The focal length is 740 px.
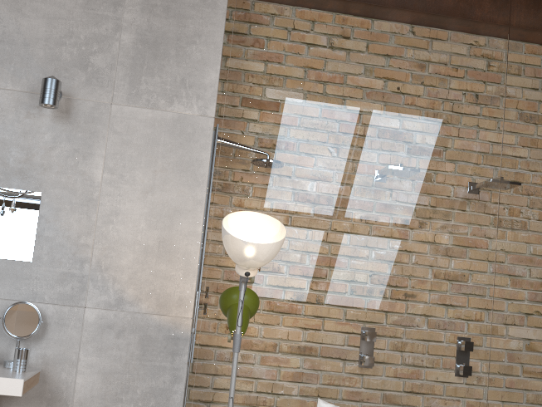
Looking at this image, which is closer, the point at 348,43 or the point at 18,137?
the point at 348,43

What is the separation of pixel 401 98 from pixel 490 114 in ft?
1.55

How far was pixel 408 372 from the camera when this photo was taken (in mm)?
3510

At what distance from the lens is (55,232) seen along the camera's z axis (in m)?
3.93

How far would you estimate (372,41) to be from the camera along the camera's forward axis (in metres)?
3.70

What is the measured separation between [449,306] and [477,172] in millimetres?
685

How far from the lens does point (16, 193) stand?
392 cm

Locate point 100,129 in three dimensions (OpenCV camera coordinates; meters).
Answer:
(-0.95, -0.41, 4.05)

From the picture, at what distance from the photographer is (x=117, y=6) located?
415 cm

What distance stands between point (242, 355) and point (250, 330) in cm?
12

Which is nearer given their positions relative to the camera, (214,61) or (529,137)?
(529,137)

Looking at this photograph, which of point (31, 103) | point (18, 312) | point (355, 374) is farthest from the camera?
point (31, 103)

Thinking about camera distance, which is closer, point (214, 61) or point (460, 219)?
point (460, 219)

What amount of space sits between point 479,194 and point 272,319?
121 centimetres

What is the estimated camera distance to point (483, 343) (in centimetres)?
359

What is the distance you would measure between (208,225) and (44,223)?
1016mm

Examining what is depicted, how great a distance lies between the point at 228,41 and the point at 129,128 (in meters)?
1.00

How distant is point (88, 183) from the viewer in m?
4.00

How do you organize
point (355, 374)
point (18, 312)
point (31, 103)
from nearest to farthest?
1. point (355, 374)
2. point (18, 312)
3. point (31, 103)

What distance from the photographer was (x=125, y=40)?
4.13 metres

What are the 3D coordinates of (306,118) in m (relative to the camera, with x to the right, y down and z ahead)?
(0.17, -0.41, 3.59)

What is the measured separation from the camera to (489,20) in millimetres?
3818

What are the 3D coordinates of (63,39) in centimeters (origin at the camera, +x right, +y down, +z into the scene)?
(-115, -91, 407)
